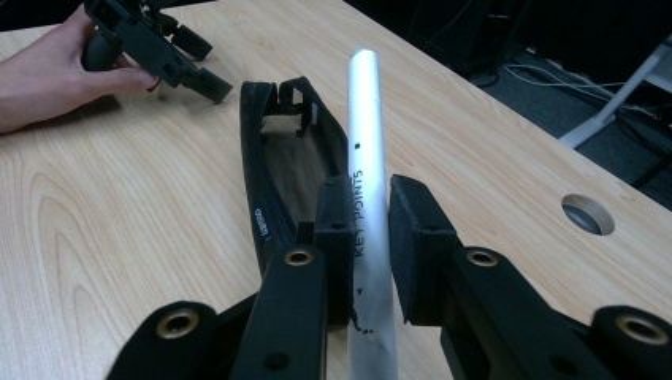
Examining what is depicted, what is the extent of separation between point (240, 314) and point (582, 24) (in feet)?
7.53

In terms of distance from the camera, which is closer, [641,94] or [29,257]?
[29,257]

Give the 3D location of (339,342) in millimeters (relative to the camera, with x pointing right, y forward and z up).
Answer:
(3, 223, -100)

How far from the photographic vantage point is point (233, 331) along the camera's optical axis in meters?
0.07

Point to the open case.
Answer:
[278,167]

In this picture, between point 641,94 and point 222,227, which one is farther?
point 641,94

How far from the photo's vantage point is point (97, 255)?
238 millimetres

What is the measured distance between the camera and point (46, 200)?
261 millimetres

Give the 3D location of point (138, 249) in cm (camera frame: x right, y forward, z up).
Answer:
(-14.1, 24.6, -4.3)

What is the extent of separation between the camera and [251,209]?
208mm

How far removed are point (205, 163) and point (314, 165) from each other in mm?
98

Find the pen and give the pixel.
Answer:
(365, 119)

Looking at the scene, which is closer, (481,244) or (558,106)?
(481,244)

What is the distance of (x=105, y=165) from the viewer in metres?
0.29

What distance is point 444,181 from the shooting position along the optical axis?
1.097 feet

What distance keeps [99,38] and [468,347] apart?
1.228 feet

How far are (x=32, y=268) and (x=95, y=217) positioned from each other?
48 mm

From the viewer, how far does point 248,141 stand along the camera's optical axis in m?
0.24

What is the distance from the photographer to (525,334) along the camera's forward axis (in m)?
0.05
